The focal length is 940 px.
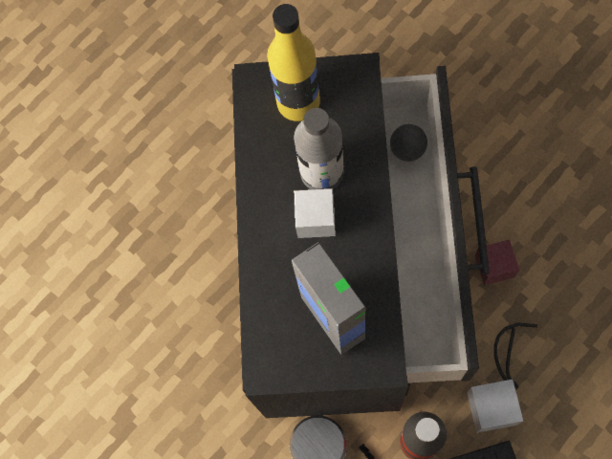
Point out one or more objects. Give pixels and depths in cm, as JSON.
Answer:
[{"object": "cube", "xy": [499, 262], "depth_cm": 143.4}, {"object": "bottle", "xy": [319, 150], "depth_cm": 113.5}, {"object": "box", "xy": [330, 297], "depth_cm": 102.6}, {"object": "block", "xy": [494, 405], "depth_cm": 135.9}]

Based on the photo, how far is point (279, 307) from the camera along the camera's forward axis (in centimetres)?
121.4

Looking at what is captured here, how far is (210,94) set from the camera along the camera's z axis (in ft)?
5.26

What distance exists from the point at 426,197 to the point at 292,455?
42.8 cm

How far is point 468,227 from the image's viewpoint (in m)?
1.50

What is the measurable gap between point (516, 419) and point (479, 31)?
0.66 meters

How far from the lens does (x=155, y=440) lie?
1.43 m

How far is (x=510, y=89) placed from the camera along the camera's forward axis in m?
1.57

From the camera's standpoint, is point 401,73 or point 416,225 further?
point 401,73

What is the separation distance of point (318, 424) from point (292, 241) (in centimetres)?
31.4

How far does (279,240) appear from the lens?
124.1 centimetres

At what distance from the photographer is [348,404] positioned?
4.339 ft

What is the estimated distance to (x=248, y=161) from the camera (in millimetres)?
1278

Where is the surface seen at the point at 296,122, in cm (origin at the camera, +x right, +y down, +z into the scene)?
(-1.3, -14.7, 129.1)

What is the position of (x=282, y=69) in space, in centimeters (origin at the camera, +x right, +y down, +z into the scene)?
(-2.9, -19.8, 115.5)

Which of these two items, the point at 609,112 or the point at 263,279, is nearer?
the point at 263,279

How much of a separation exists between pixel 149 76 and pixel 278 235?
52.3cm

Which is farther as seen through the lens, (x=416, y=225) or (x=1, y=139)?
(x=1, y=139)
